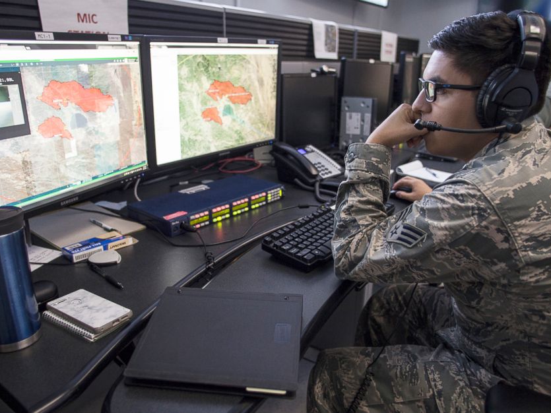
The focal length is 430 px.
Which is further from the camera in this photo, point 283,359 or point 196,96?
point 196,96

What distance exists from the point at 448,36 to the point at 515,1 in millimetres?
3398

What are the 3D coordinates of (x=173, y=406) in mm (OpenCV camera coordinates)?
(-120, 235, 502)

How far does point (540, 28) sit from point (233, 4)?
1.74 meters

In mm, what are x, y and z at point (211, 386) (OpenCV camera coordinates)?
(-79, 220, 524)

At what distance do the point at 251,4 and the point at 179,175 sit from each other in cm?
134

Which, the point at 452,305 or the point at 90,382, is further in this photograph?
the point at 452,305

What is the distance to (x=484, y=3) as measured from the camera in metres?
3.63

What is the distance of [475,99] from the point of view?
2.67ft

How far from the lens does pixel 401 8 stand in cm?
399

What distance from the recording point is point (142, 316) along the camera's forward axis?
0.65 metres

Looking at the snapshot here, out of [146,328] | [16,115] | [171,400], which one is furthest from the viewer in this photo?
[16,115]

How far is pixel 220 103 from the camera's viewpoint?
1305 millimetres

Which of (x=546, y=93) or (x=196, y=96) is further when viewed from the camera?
(x=196, y=96)

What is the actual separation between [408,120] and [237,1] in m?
1.58

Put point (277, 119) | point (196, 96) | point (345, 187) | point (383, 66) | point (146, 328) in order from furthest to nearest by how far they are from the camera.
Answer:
point (383, 66) → point (277, 119) → point (196, 96) → point (345, 187) → point (146, 328)

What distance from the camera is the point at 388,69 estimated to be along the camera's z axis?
2.14 meters

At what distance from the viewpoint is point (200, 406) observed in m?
0.50

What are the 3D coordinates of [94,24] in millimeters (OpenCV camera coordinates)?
(-476, -477, 1114)

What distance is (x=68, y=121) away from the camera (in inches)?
34.7

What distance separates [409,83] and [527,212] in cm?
184

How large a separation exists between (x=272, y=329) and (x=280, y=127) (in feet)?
3.66

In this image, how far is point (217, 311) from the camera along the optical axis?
647 millimetres
